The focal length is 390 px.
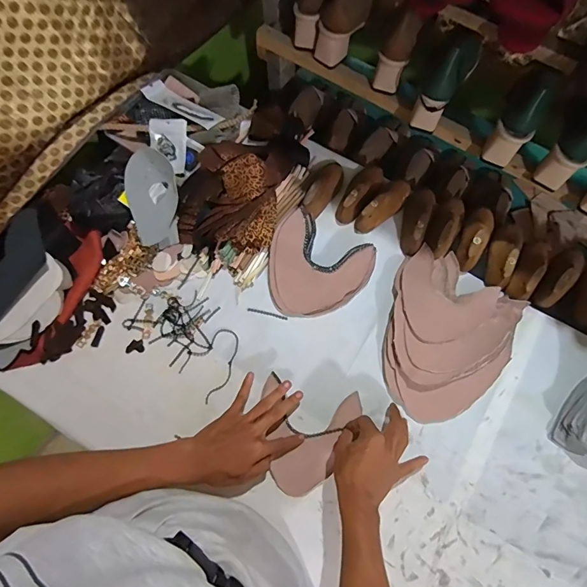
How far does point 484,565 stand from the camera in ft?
1.837

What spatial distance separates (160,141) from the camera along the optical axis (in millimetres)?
736

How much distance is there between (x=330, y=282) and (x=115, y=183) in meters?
0.411

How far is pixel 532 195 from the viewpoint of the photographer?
0.920 m

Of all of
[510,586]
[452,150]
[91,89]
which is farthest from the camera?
[452,150]

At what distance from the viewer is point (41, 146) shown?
0.720 meters

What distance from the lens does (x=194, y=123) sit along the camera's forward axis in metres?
0.741

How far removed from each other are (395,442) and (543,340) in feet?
1.121

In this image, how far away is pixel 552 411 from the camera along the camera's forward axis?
0.630 m

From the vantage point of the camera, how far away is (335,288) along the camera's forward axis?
2.240ft

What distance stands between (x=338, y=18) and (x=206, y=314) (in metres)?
0.539

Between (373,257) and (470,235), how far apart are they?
0.567 feet

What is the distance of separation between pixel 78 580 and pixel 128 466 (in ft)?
0.596

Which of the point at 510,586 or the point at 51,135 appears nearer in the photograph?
the point at 510,586

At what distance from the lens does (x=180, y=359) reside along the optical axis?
25.66 inches

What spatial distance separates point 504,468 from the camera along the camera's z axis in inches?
23.82

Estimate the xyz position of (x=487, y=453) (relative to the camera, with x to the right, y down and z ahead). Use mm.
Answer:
(303, 250, 611)

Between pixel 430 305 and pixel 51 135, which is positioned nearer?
pixel 430 305

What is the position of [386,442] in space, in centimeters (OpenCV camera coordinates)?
(12.6, 20.1, 52.7)

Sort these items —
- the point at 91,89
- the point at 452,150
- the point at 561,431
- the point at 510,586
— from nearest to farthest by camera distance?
the point at 510,586, the point at 561,431, the point at 91,89, the point at 452,150

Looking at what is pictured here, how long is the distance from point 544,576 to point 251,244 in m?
0.666

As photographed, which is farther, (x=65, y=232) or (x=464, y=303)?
(x=65, y=232)

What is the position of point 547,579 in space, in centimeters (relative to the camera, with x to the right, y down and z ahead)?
(36.2, 40.8, 55.7)
